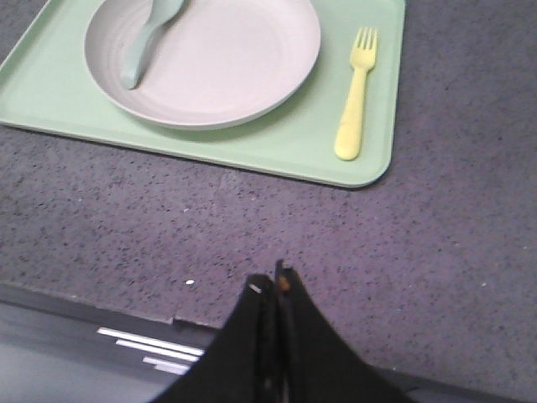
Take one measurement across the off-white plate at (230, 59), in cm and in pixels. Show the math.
True size ≈ 20.7 cm
Opposite edges: (87, 65), (313, 65)
Size in pixels = 313 − 87 = 226 px
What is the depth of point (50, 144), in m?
0.371
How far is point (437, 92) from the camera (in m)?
0.404
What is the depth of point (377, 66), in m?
0.418
